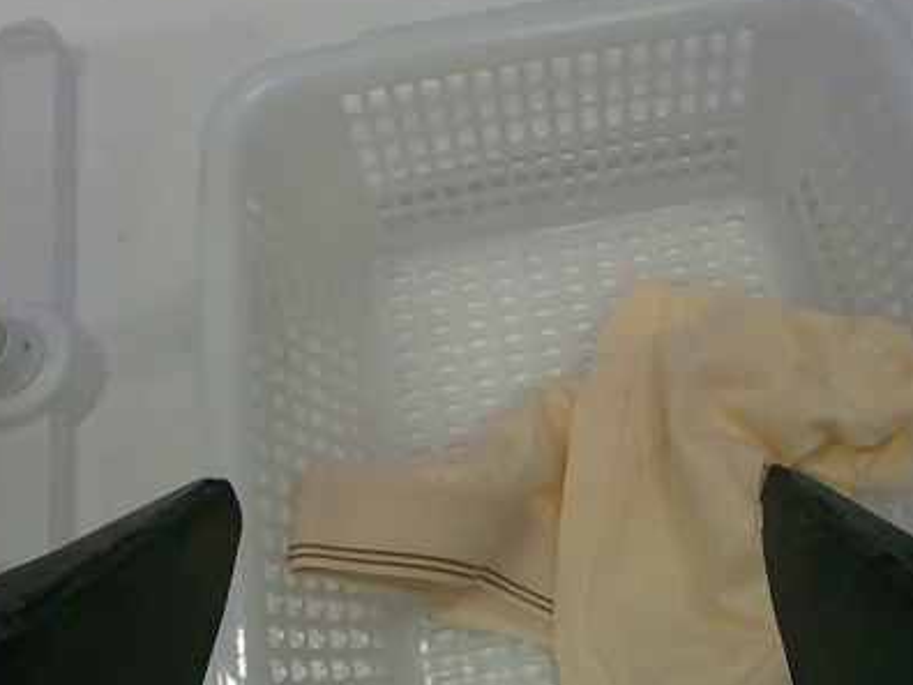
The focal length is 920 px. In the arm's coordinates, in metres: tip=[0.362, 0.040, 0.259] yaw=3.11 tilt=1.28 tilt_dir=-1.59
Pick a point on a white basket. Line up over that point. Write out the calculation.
White basket: pixel (478, 38)
Where the gripper would land: (549, 651)
Error right in the image ≈ -0.019 m
Error up in the image ≈ 0.209 m
Image right, in the arm's axes = (cos(yaw), sin(yaw)) = (cos(3.11), sin(3.11)) = (-1.000, 0.032)
Image up, in the arm's axes = (-sin(yaw), cos(yaw)) = (-0.032, -1.000)
Move = error right × image right + error up × image up = -0.019 × (-1.000, 0.032) + 0.209 × (-0.032, -1.000) = (0.012, -0.210) m
New position = tip + move = (0.362, 0.040) + (0.012, -0.210) = (0.374, -0.170) m
Distance to move = √(0.012² + (-0.210)²) = 0.210 m
Already lined up (within 0.02 m)? 0.210 ≥ 0.02, so no
